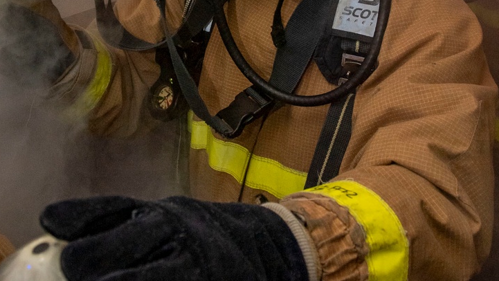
What distance separates the spot at pixel (70, 210) from the camera?
a) 0.557 metres
b) 0.189 metres
c) 0.271 metres
d) 0.388 metres
a)
Estimate how far the spot at pixel (391, 100) lies from the black firefighting glove at (178, 266) in the physical scene.
a) 0.834 metres
b) 0.390 metres
b)
Give the 3D distance separating the spot at pixel (70, 210) and the black breathing hose at (324, 95).
a) 0.796 metres
b) 1.532 metres
c) 0.414 metres
c)
